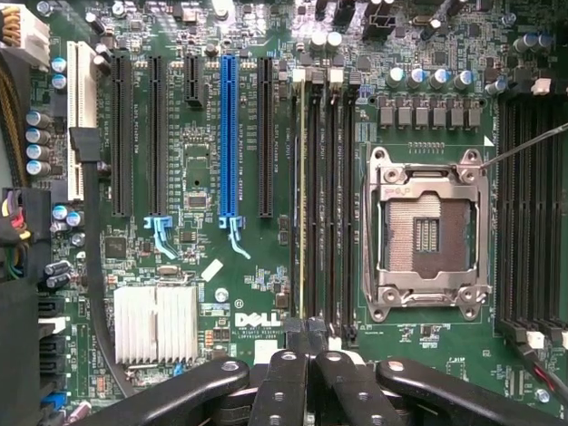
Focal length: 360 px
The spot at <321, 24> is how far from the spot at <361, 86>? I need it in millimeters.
43
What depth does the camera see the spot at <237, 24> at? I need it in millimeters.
209
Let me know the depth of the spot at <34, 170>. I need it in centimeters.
19.7
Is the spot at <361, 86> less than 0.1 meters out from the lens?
no
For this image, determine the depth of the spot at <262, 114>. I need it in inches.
8.1
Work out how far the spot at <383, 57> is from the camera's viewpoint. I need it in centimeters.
21.1
